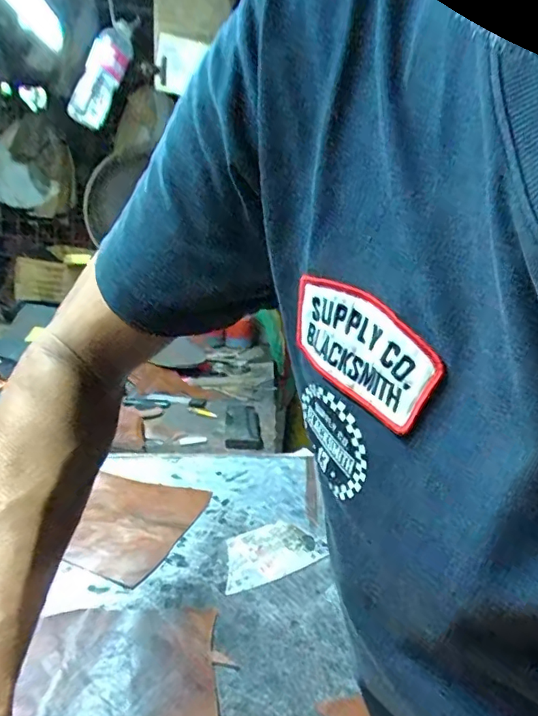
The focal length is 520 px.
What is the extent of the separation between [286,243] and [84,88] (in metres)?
0.92

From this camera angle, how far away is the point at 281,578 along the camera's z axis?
0.49 metres

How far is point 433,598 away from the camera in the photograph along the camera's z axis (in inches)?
8.25

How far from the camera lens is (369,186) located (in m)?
0.21

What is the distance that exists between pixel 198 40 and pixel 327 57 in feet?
3.04

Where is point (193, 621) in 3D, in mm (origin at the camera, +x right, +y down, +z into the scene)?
(-63, 222, 440)

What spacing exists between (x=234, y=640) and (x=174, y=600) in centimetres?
7.0

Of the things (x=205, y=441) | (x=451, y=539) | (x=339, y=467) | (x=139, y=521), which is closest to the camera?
(x=451, y=539)

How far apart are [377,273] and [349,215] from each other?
3.0 cm

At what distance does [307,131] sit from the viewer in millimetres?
232

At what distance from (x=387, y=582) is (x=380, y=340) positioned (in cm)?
11.4

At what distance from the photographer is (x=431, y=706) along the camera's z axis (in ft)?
0.79

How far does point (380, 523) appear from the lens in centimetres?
23.5

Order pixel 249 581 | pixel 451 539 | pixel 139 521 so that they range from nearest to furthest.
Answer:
pixel 451 539 → pixel 249 581 → pixel 139 521

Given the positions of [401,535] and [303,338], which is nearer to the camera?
[401,535]

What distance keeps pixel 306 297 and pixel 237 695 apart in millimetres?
306

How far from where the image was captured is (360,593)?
0.875ft

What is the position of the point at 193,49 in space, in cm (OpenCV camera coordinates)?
(-14.8, -60.8, 102.8)

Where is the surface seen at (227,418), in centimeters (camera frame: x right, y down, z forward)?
(-6.9, 10.2, 86.9)

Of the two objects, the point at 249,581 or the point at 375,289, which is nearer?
the point at 375,289

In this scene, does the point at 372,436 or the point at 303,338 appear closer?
the point at 372,436

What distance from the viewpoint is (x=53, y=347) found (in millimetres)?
327

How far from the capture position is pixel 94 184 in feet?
4.26
